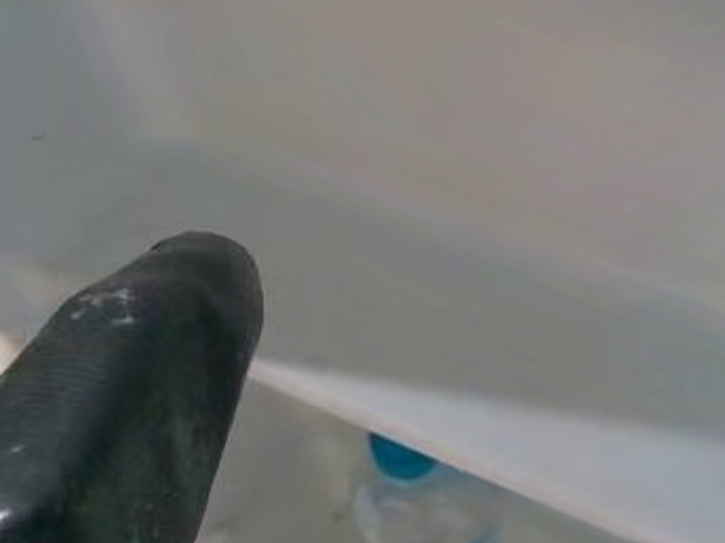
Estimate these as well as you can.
Prompt: Tell me: the spot at (224, 318) or the spot at (456, 457), which is nearer the camera?
Response: spot at (224, 318)

Prompt: How far is it from the spot at (456, 457) over to the spot at (224, 318)? [centimeters] Leave out the unit.
Response: 18.7

Prompt: Now find how far the spot at (41, 537) is from the spot at (683, 525). [centimeters] Leave out the unit.
Response: 22.4

Prompt: which of the spot at (140, 274) and the spot at (683, 525) does the camera see from farther away
Response: spot at (683, 525)

